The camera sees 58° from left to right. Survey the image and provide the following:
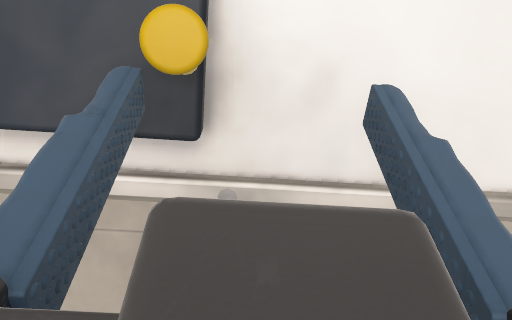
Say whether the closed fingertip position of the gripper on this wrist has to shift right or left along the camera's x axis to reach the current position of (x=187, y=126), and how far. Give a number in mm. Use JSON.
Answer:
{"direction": "left", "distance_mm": 30}

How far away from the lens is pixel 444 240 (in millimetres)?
101

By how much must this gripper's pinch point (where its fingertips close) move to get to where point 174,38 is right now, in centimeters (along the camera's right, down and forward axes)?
(-2.3, -1.2, -3.6)

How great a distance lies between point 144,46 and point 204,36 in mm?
17

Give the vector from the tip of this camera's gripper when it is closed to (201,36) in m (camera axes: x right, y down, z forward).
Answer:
(-0.016, -0.012, -0.036)

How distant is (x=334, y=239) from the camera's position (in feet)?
0.153

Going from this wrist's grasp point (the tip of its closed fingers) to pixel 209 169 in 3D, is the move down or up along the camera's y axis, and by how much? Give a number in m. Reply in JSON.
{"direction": "down", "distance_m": 0.028}

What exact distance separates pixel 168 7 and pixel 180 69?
1.7cm

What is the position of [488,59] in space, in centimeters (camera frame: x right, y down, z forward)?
(10.9, -4.7, 21.5)

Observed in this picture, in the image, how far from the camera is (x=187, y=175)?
0.223 m

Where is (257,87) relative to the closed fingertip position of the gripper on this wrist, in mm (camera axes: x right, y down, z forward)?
(1, -11, 48)

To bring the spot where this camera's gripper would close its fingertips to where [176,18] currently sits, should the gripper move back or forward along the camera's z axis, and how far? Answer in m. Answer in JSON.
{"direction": "back", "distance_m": 0.038}

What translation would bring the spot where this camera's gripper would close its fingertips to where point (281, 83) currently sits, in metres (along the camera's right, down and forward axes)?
(0.012, -0.013, 0.048)

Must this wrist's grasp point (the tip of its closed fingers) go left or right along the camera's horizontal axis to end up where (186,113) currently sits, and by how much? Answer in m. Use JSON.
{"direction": "left", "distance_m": 0.030}

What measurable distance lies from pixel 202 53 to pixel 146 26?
0.057 feet

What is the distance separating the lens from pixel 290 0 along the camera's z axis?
20.5cm

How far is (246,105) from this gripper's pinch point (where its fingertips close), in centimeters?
5.0

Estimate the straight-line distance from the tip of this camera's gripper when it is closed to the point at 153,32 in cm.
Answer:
4.9

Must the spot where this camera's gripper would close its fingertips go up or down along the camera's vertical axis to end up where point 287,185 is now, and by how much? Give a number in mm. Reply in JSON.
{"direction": "down", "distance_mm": 36}

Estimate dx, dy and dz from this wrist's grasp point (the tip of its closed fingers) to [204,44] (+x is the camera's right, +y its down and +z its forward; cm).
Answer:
(-1.5, -1.0, -3.5)
